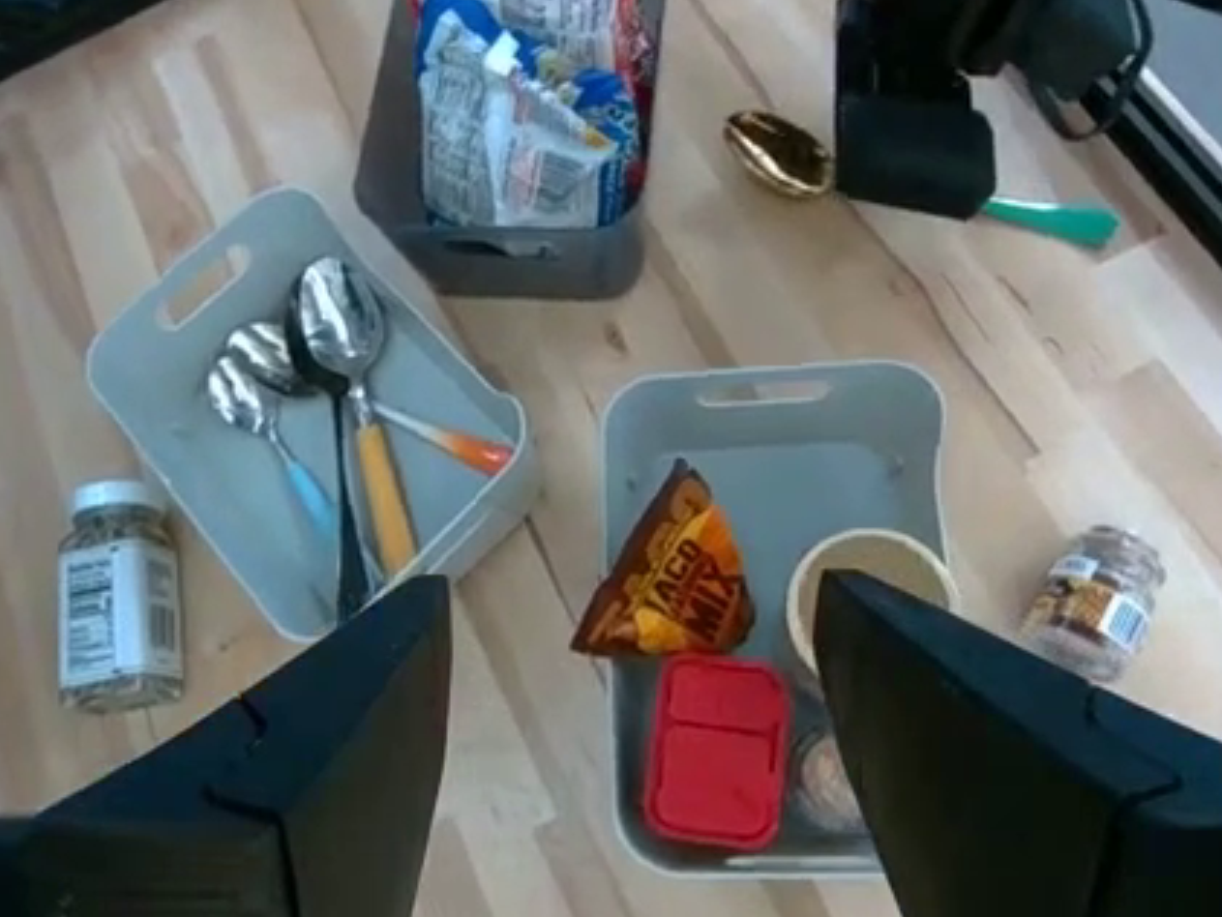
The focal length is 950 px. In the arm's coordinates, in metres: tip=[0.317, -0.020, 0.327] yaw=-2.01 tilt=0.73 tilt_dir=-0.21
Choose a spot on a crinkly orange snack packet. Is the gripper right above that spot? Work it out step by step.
Crinkly orange snack packet: pixel (663, 576)
Where the gripper would land: (731, 749)
Error right in the image ≈ -0.023 m
Error up in the image ≈ 0.067 m
Image right, in the arm's axes = (cos(yaw), sin(yaw)) = (cos(-2.01), sin(-2.01)) = (-0.425, -0.905)
Image up, in the arm's axes = (-sin(yaw), cos(yaw)) = (0.905, -0.425)
Move = error right · image right + error up · image up = -0.023 · (-0.425, -0.905) + 0.067 · (0.905, -0.425) = (0.070, -0.008) m
Goal = tip + move = (0.317, -0.020) + (0.070, -0.008) = (0.387, -0.028) m
Distance to move = √(0.070² + (-0.008)²) = 0.070 m
Lined up (within 0.02 m)? 0.070 ≥ 0.02, so no
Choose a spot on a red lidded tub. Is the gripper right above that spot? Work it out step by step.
Red lidded tub: pixel (712, 753)
Where the gripper would land: (731, 749)
Error right in the image ≈ -0.007 m
Error up in the image ≈ -0.001 m
Image right, in the arm's axes = (cos(yaw), sin(yaw)) = (cos(-2.01), sin(-2.01)) = (-0.425, -0.905)
Image up, in the arm's axes = (-sin(yaw), cos(yaw)) = (0.905, -0.425)
Move = error right · image right + error up · image up = -0.007 · (-0.425, -0.905) + (-0.001) · (0.905, -0.425) = (0.002, 0.007) m
Goal = tip + move = (0.317, -0.020) + (0.002, 0.007) = (0.319, -0.013) m
Distance to move = √(0.002² + 0.007²) = 0.007 m
Lined up (within 0.02 m)? 0.007 < 0.02, so yes
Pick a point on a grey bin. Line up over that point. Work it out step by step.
Grey bin: pixel (759, 425)
Where the gripper would land: (731, 749)
Error right in the image ≈ 0.019 m
Error up in the image ≈ 0.147 m
Image right, in the arm's axes = (cos(yaw), sin(yaw)) = (cos(-2.01), sin(-2.01)) = (-0.425, -0.905)
Image up, in the arm's axes = (-sin(yaw), cos(yaw)) = (0.905, -0.425)
Move = error right · image right + error up · image up = 0.019 · (-0.425, -0.905) + 0.147 · (0.905, -0.425) = (0.125, -0.080) m
Goal = tip + move = (0.317, -0.020) + (0.125, -0.080) = (0.442, -0.100) m
Distance to move = √(0.125² + (-0.080)²) = 0.148 m
Lined up before the move (within 0.02 m)? 0.148 ≥ 0.02, so no
